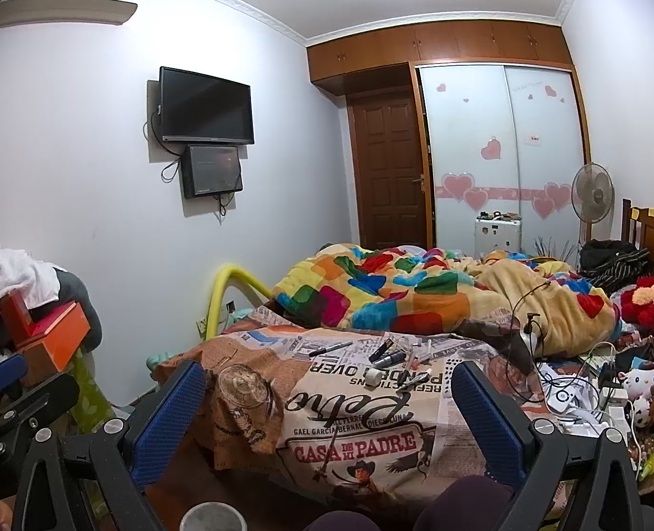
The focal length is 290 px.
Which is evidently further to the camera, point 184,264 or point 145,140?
point 184,264

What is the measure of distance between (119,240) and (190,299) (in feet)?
1.749

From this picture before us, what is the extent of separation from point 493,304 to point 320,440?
0.658m

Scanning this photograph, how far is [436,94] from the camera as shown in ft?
6.834

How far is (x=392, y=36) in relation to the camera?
202.5cm

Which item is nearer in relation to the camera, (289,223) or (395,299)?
(395,299)

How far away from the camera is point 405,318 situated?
2.948 ft

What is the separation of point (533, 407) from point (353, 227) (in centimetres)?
308.3

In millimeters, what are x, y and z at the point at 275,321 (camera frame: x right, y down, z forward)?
(-197, 215, 1099)

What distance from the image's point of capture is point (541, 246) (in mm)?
2016

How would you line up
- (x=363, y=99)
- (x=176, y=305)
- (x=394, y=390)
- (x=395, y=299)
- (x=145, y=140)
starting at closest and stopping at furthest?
(x=394, y=390), (x=395, y=299), (x=145, y=140), (x=176, y=305), (x=363, y=99)

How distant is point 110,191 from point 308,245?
1.781 metres

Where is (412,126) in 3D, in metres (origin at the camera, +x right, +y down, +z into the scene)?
(0.917, -1.514, 2.817)

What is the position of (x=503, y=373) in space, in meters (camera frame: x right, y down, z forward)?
(0.455, 0.270, 0.611)

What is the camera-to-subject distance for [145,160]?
1.170m

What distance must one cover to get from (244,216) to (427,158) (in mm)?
1577

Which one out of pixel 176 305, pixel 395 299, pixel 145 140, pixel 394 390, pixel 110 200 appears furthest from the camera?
pixel 176 305

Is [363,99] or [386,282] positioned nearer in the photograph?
[386,282]

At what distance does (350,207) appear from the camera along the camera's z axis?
134.15 inches

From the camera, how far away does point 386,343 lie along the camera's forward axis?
71.0 centimetres

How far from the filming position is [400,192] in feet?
10.187

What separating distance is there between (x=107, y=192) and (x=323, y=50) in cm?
244.7

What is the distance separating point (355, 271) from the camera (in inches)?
50.84
